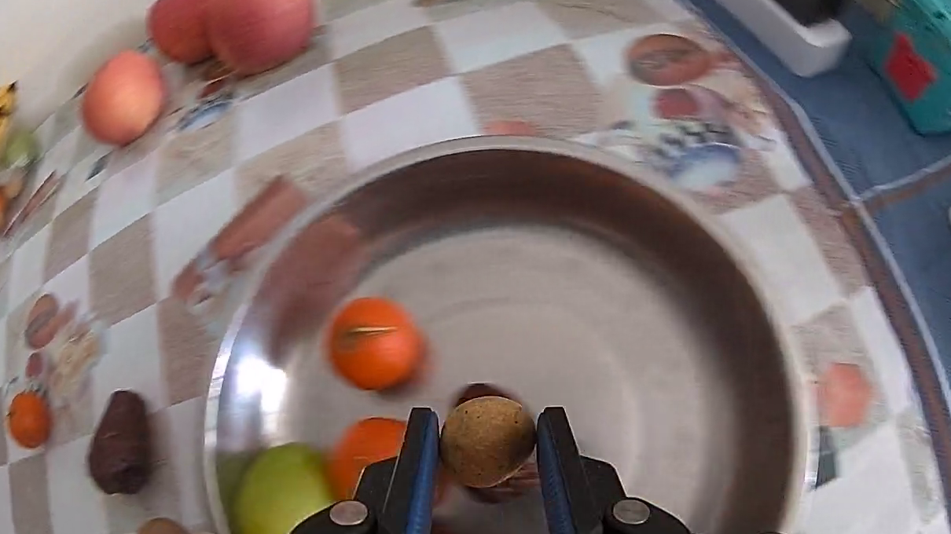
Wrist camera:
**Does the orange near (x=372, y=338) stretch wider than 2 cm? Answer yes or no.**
yes

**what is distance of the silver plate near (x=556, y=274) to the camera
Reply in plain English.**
In camera coordinates, the silver plate near (x=556, y=274) has a depth of 20.2 cm.

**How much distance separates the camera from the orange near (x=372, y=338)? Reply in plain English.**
In this image, the depth of the orange near (x=372, y=338) is roughly 17.3 cm.

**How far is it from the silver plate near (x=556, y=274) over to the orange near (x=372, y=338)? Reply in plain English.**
The Euclidean distance from the silver plate near (x=556, y=274) to the orange near (x=372, y=338) measures 8.0 cm.

